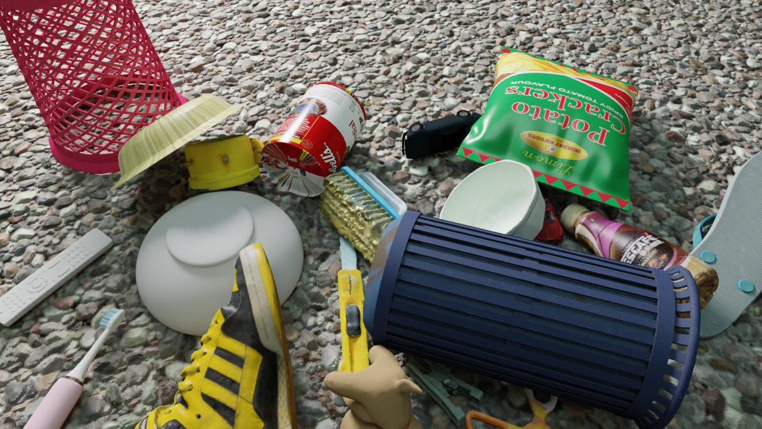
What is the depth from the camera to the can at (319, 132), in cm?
66.3
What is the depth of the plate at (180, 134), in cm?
62.3
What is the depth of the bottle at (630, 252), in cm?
56.6
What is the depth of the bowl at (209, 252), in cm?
57.4
